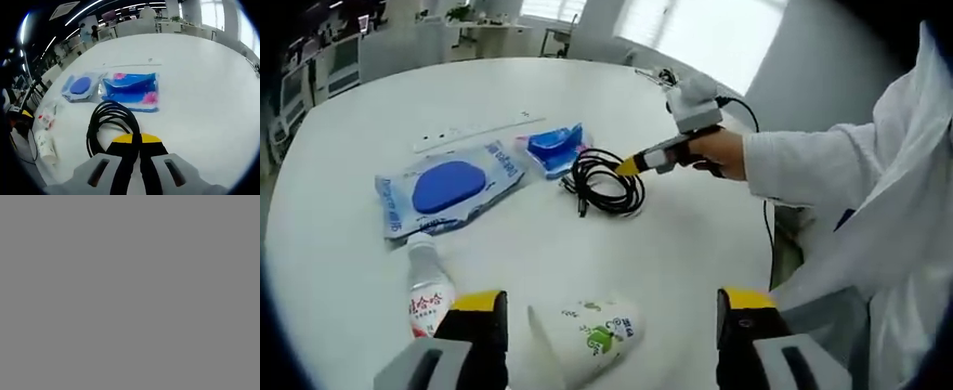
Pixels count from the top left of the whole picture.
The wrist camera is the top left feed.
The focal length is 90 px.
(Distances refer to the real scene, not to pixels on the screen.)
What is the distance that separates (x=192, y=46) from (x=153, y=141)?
50.0cm

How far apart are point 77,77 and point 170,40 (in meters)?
0.567

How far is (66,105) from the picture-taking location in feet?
0.740

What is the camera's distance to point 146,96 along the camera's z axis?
180 mm

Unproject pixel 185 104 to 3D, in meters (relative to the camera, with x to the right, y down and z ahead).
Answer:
(0.103, 0.020, 0.152)

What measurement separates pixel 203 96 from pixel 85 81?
0.356 m

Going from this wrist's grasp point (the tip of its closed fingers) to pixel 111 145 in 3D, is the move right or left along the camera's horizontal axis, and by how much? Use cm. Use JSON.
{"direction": "left", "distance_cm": 3.4}

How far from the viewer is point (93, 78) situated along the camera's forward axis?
259 millimetres

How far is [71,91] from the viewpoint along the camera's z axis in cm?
25.3

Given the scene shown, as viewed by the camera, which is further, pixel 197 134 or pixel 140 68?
pixel 140 68

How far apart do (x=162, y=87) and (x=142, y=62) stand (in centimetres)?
14.1

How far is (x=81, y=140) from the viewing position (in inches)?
5.55

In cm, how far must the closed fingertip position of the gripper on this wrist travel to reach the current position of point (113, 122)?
5.0

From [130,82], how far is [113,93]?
0.050 meters

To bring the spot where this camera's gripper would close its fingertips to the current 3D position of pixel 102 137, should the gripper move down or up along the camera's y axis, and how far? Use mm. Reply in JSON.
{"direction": "down", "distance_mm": 26}

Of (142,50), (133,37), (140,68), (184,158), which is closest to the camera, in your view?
(184,158)

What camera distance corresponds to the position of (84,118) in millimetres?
178

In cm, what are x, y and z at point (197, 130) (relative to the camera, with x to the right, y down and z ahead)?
(11.2, 6.3, 11.3)

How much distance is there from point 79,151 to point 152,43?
0.557 meters

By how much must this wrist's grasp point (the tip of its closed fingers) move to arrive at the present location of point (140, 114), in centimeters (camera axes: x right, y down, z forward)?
(-0.1, -1.8, 3.3)

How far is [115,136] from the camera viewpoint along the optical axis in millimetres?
140

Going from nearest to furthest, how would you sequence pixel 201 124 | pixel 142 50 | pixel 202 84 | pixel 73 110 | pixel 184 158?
pixel 184 158 → pixel 201 124 → pixel 202 84 → pixel 73 110 → pixel 142 50

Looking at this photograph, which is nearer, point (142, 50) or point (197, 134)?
point (197, 134)

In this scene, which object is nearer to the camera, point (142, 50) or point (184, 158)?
point (184, 158)

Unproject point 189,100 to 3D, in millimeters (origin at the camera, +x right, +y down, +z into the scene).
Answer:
(116, 11, 156)

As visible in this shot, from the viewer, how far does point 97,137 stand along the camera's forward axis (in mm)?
143

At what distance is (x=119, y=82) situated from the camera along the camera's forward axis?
0.640ft
